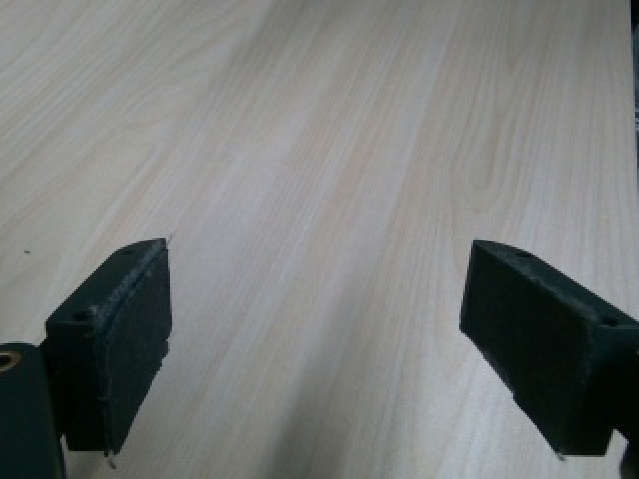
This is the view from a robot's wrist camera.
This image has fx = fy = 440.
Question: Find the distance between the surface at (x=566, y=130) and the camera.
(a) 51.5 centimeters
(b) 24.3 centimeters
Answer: (b) 24.3 centimeters

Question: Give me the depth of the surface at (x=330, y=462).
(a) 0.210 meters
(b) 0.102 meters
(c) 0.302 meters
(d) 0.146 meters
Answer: (d) 0.146 meters

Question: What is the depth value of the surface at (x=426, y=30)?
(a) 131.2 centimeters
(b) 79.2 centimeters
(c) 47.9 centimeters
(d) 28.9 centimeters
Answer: (d) 28.9 centimeters

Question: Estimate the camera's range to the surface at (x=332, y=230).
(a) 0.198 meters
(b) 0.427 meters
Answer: (a) 0.198 meters

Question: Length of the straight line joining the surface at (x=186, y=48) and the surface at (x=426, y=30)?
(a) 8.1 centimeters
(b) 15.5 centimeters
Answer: (b) 15.5 centimeters

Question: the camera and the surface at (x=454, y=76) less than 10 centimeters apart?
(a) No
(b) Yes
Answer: (a) No

